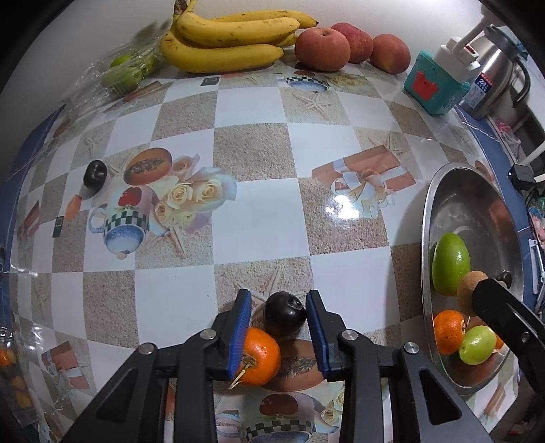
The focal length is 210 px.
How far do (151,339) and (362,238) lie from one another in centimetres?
17.7

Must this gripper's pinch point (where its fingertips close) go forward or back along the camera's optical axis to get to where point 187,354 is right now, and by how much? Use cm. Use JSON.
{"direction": "back", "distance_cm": 6.7}

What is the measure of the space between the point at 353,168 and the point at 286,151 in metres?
0.060

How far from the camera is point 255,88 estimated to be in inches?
7.34

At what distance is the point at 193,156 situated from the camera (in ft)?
0.528

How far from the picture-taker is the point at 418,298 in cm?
14.0

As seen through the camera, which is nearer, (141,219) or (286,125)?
(141,219)

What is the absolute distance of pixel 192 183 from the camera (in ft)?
0.506

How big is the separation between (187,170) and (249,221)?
7.1 centimetres

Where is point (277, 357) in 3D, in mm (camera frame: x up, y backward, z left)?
(-66, -104, -1)

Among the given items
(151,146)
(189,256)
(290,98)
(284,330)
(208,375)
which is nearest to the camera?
(208,375)

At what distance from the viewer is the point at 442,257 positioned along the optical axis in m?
0.127

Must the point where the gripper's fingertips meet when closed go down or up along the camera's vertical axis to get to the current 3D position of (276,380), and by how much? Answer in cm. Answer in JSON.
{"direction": "down", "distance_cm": 6.2}

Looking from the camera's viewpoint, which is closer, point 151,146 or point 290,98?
point 151,146

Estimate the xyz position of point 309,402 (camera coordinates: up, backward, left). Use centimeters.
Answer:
(-11.7, -11.6, -2.4)

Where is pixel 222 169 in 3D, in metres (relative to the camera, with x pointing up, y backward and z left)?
(0.058, -0.160, 0.044)

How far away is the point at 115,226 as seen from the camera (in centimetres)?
14.1

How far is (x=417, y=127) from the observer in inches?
7.56

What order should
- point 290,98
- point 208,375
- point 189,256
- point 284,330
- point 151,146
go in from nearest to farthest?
point 208,375
point 284,330
point 189,256
point 151,146
point 290,98

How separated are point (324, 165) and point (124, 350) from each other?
0.738 feet

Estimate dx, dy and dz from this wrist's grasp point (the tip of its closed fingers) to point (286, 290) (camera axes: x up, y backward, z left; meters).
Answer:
(0.001, -0.008, -0.008)

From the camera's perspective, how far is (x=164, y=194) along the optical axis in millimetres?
151

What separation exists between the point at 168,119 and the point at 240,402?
0.263 meters

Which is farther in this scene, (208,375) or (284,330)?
(284,330)

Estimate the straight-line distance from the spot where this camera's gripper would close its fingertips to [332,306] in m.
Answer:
0.041

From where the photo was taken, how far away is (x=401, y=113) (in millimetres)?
196

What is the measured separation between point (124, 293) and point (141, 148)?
5.40 inches
